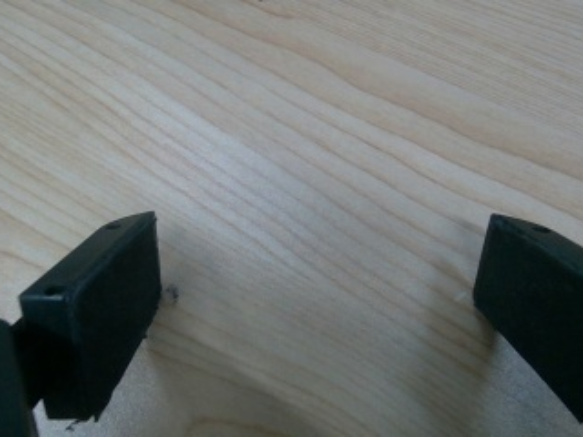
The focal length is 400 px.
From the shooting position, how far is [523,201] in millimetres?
116

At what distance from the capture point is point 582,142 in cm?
12.6

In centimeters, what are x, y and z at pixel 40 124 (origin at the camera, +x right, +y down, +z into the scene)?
(-8.2, -3.1, 12.5)

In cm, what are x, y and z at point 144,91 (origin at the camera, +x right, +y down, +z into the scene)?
(-5.0, -4.3, 13.3)

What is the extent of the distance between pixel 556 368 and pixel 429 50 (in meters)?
0.12

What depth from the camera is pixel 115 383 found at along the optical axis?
69 millimetres

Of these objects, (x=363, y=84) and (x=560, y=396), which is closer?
(x=560, y=396)

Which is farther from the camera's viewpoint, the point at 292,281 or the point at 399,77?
the point at 399,77

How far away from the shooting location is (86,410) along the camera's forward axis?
0.202 feet

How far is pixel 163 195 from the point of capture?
0.11m

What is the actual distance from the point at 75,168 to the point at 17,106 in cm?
3.6

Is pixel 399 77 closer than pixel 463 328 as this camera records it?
No

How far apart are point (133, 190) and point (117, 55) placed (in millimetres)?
60

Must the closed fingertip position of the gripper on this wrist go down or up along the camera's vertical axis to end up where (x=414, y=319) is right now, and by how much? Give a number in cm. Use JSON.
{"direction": "down", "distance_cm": 1.9}

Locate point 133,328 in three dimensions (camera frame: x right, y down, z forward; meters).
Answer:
(-0.031, 0.022, 0.076)

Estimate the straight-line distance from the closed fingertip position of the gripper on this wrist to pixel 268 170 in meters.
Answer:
0.03

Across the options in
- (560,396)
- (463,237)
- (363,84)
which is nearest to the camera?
(560,396)

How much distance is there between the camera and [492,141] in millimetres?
126

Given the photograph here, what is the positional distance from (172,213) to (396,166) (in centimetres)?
6.8

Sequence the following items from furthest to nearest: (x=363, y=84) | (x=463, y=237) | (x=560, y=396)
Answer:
(x=363, y=84) → (x=463, y=237) → (x=560, y=396)

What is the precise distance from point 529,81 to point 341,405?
0.12 metres

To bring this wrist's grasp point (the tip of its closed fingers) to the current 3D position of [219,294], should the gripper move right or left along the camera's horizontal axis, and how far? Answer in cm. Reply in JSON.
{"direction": "left", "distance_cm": 2.3}

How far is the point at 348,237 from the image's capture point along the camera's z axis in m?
0.11

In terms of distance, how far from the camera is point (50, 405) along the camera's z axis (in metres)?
0.06

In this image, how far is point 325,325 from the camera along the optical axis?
0.321 ft

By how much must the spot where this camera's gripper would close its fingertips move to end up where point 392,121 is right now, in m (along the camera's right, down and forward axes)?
(0.028, -0.038, 0.016)

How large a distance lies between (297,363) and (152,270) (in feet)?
0.13
